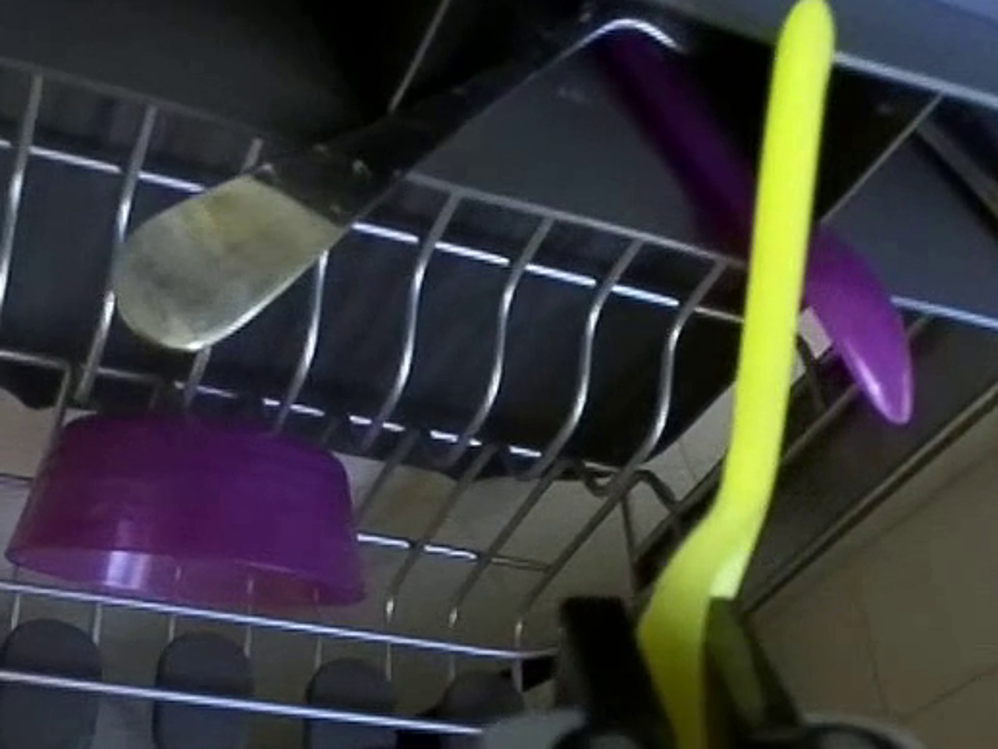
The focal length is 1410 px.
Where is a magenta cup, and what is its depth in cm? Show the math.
Position in the image: (189, 509)
Endpoints: (33, 483), (354, 539)
Apparent size = √((354 − 33)² + (539 − 483)²) = 326 px
Physical size ≈ 10.4 cm
Distance from the camera = focal length × physical size / apparent size = 1410 × 10.4 / 326 = 45.0 cm
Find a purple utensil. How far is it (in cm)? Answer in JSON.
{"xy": [848, 301], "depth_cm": 27.8}
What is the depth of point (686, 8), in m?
0.233
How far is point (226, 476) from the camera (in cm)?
43.5
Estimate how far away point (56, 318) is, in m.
0.455
